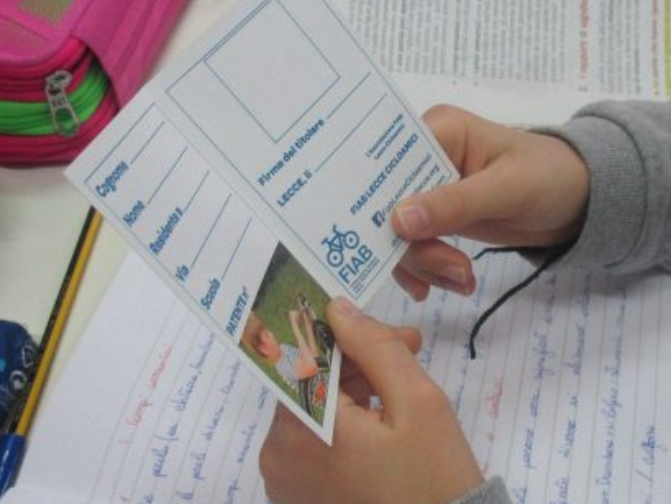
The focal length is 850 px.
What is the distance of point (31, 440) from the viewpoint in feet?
1.62

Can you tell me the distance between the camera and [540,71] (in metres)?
0.63

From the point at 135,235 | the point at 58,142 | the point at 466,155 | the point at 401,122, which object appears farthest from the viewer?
the point at 58,142

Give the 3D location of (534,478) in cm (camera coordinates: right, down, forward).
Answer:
(11, 12, 45)

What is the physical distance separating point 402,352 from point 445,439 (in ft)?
0.15

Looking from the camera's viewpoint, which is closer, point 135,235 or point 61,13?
point 135,235

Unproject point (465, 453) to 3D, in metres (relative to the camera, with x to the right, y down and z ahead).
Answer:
(0.06, 0.10, 0.40)

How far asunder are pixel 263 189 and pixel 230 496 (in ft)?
0.61

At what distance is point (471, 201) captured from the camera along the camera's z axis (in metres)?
0.45

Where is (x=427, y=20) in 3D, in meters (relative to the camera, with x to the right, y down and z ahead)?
(0.07, -0.18, 0.66)

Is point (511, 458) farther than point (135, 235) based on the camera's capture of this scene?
Yes

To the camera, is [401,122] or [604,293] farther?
[604,293]

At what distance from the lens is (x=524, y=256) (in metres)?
0.53

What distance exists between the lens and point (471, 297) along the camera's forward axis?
53cm

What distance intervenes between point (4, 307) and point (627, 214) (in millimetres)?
390

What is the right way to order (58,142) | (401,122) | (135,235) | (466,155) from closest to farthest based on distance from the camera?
1. (135,235)
2. (401,122)
3. (466,155)
4. (58,142)

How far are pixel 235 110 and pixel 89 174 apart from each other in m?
0.07

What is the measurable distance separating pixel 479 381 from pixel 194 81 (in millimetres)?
243

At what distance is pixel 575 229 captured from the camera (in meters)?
0.51

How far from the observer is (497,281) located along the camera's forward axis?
53 cm

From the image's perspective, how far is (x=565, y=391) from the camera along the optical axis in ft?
1.56

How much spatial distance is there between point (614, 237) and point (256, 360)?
25 centimetres

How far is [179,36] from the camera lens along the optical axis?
0.69 m
